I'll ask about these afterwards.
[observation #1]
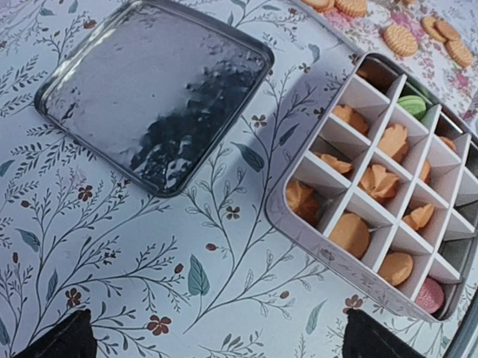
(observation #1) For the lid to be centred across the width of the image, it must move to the right.
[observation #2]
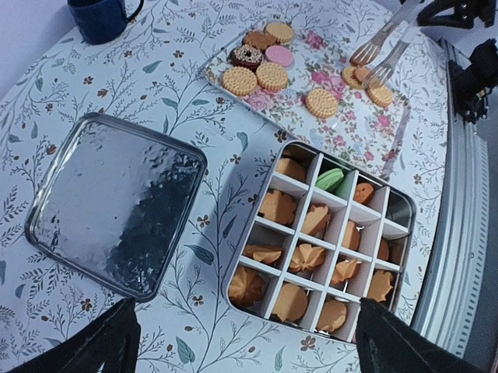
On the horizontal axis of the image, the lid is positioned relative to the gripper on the left.
